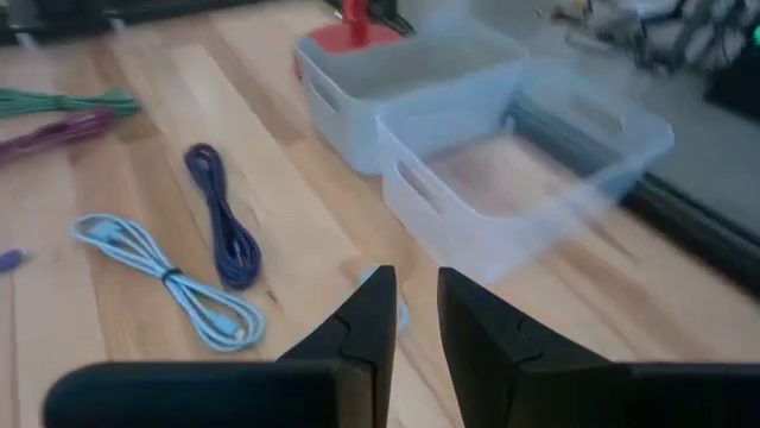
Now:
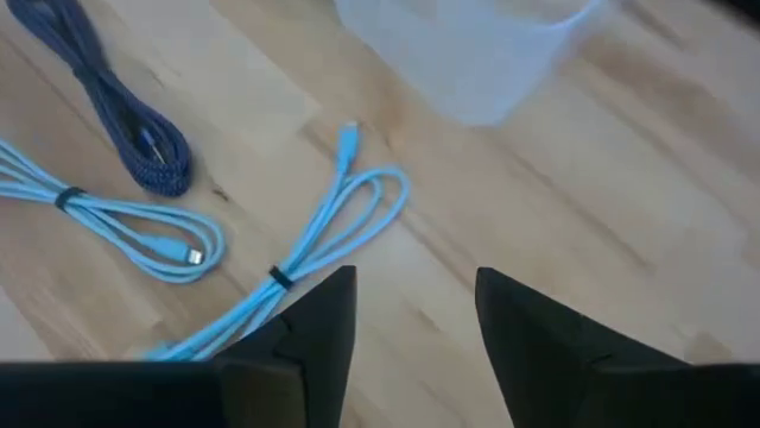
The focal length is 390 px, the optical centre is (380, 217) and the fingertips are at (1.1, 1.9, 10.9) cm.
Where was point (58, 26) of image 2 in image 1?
[207, 173]
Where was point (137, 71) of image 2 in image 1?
[242, 208]
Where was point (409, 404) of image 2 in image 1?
out of view
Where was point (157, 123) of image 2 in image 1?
[245, 238]
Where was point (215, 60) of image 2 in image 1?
[296, 210]
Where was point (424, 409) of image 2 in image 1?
out of view
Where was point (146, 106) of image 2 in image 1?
[242, 227]
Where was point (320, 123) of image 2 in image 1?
[355, 263]
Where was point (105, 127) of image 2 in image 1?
[213, 236]
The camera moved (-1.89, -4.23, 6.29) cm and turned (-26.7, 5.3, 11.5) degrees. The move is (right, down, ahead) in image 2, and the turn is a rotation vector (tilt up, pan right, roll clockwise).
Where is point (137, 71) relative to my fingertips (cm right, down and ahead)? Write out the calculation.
Same point in image 1: (242, 208)
Lens distortion: small, but the parallax is too slight for a reliable depth
Depth by eye ≈ 21.7 cm
Right of the camera ≈ -13.7 cm
Down from the camera ≈ -8.2 cm
From the fingertips = (right, down, depth) − fingertips = (-13.7, -8.2, 21.7) − (1.1, 1.9, 10.9) = (-14.8, -10.1, 10.8) cm
Would the fingertips close on that exact spot? no
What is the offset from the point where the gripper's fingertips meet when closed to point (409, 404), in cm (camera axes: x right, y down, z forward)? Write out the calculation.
Same point in image 1: out of view, so can't triangulate
Depth by eye ≈ 17.0 cm
Right of the camera = (x − centre x) × depth ÷ focal length = (409 − 380) × 17.0 ÷ 390 = 1.3 cm
Down from the camera = (y − centre y) × depth ÷ focal length = (404 − 217) × 17.0 ÷ 390 = 8.2 cm
From the fingertips = (right, down, depth) − fingertips = (1.3, 8.2, 17.0) − (1.1, 1.9, 10.9) = (0.2, 6.3, 6.1) cm
Would the fingertips close on that exact spot? no
